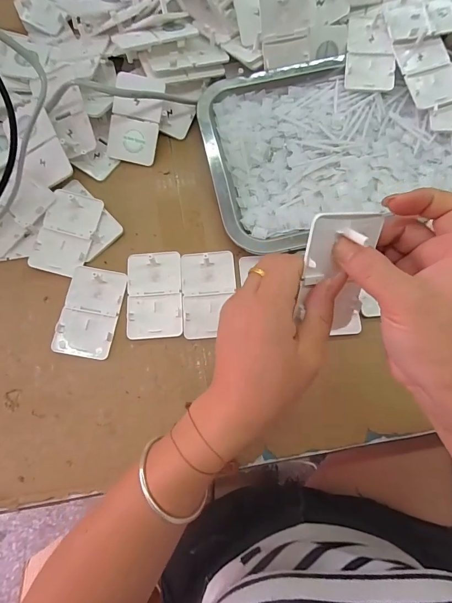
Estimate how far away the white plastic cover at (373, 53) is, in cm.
38.1
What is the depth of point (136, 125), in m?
0.36
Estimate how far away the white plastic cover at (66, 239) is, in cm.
35.0
